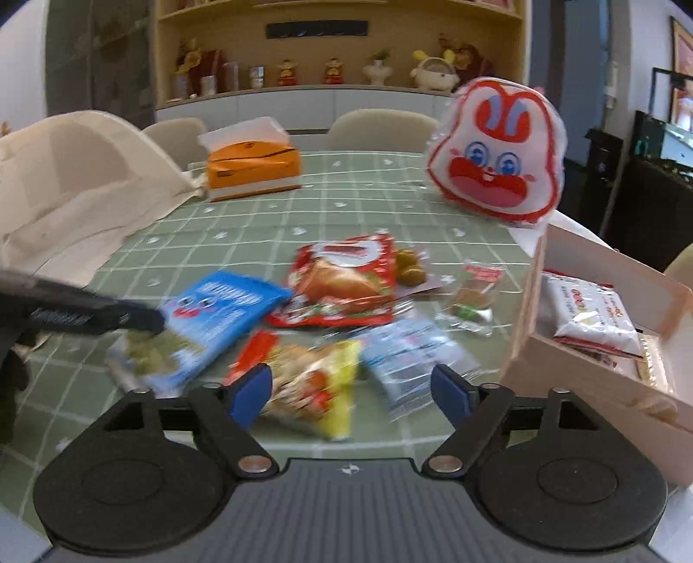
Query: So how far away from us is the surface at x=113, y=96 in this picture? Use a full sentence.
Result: The camera's distance to the surface at x=113, y=96 comes out to 44.9 inches.
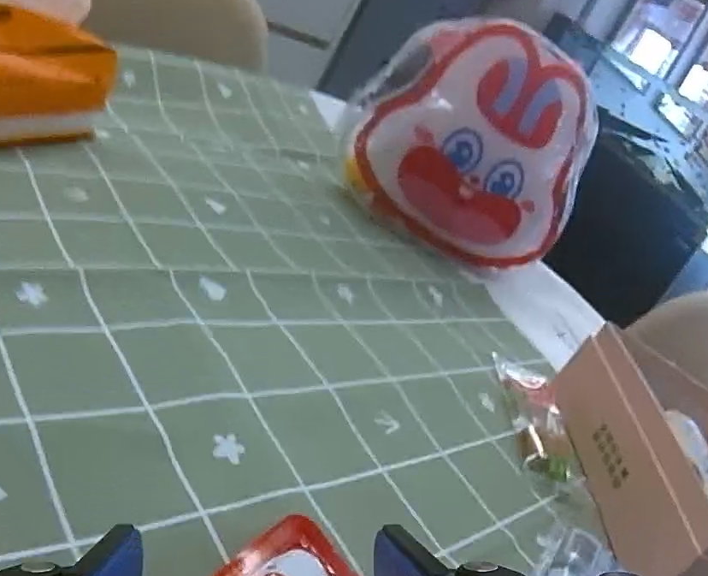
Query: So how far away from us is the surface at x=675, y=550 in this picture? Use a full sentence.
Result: The camera's distance to the surface at x=675, y=550 comes out to 11.3 inches.
